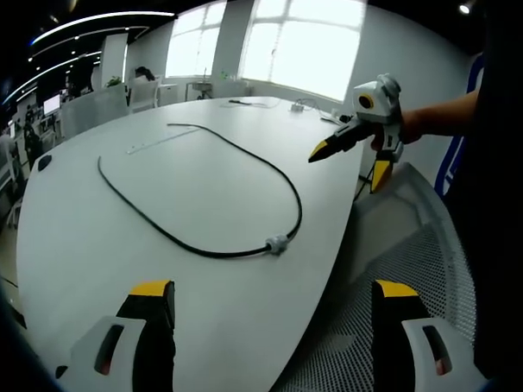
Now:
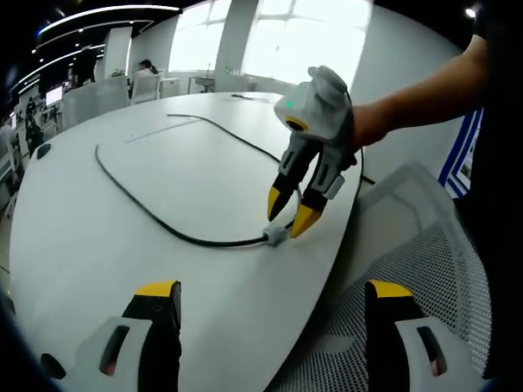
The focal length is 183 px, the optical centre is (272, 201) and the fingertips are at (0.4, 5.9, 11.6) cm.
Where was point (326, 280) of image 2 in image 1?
[326, 283]
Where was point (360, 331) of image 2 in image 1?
[361, 330]
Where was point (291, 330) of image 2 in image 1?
[293, 330]
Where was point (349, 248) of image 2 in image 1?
[349, 250]
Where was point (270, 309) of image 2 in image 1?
[274, 313]
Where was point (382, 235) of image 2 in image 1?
[381, 235]
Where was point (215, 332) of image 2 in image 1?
[217, 339]
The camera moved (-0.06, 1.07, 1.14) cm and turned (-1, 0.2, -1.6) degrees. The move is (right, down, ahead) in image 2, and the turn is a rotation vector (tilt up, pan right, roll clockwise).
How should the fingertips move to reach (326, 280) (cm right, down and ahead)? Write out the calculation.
In image 1: (326, 283)
Lens distortion: too large to triangulate
Depth by eye ≈ 21.6 cm
Right of the camera ≈ 7.1 cm
Down from the camera ≈ 10.3 cm
From the fingertips = (right, down, depth) - fingertips = (7.1, 10.3, 21.6) - (0.4, 5.9, 11.6) = (6.7, 4.4, 10.0) cm
Between the fingers? no
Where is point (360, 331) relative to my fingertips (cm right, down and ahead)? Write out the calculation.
In image 1: (361, 330)
Lens distortion: too large to triangulate
Depth by eye ≈ 13.3 cm
Right of the camera ≈ 8.8 cm
Down from the camera ≈ 13.0 cm
From the fingertips = (right, down, depth) - fingertips = (8.8, 13.0, 13.3) - (0.4, 5.9, 11.6) = (8.4, 7.1, 1.7) cm
Between the fingers? no
